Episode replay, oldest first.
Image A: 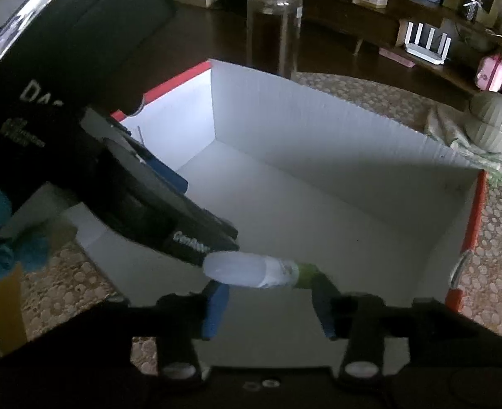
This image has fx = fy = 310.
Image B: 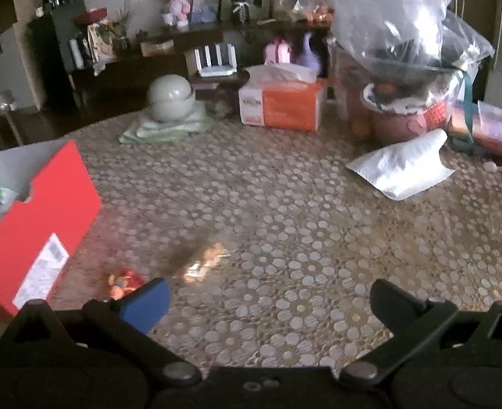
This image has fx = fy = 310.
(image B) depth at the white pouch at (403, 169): 35.8 cm
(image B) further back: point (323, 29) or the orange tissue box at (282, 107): point (323, 29)
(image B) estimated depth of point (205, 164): 44.1 cm
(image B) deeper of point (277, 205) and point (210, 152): point (210, 152)
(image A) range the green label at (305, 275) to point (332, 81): 43.4 cm
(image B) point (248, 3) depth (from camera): 157.4 cm
